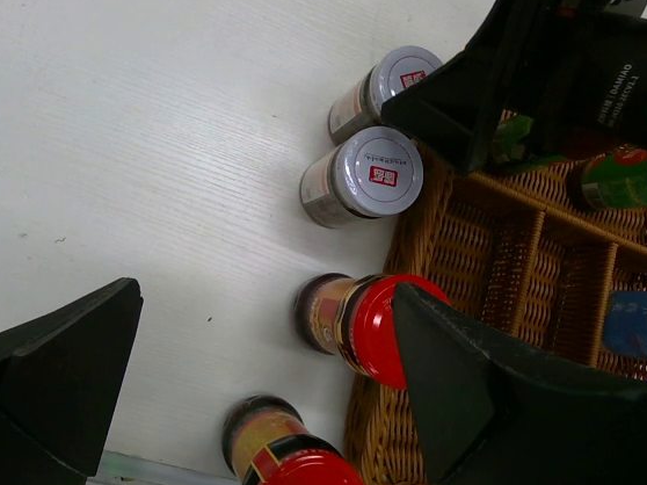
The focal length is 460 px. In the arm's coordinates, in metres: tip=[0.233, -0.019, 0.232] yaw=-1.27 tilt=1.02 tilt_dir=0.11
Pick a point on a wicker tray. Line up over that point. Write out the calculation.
Wicker tray: at (529, 265)
Spot straight below the gripper: (193, 289)
Error right in the picture ≈ 0.267 m
Error up in the picture ≈ 0.021 m
Picture right, in the arm's axes = (cos(yaw), sin(yaw)) = (cos(-1.27), sin(-1.27)) = (0.296, -0.955)
Picture up, in the arm's axes = (-sin(yaw), cos(yaw)) = (0.955, 0.296)
Move = error right * picture right + error up * picture up = 0.267 * (0.296, -0.955) + 0.021 * (0.955, 0.296) = (0.099, -0.249) m
New position = tip + move = (0.233, -0.019) + (0.099, -0.249) = (0.332, -0.268) m
Distance to move = sqrt(0.099^2 + (-0.249)^2) = 0.268 m
Lined up before moving (within 0.02 m)? 0.268 >= 0.02, so no
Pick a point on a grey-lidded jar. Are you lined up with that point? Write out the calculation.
Grey-lidded jar: at (406, 66)
Spot straight below the gripper: (193, 289)
Error right in the picture ≈ 0.132 m
Error up in the picture ≈ 0.155 m
Picture right, in the arm's axes = (cos(yaw), sin(yaw)) = (cos(-1.27), sin(-1.27)) = (0.296, -0.955)
Picture up, in the arm's axes = (-sin(yaw), cos(yaw)) = (0.955, 0.296)
Move = error right * picture right + error up * picture up = 0.132 * (0.296, -0.955) + 0.155 * (0.955, 0.296) = (0.187, -0.080) m
New position = tip + move = (0.233, -0.019) + (0.187, -0.080) = (0.420, -0.099) m
Distance to move = sqrt(0.187^2 + (-0.080)^2) = 0.203 m
Lined up (within 0.02 m)? 0.203 >= 0.02, so no
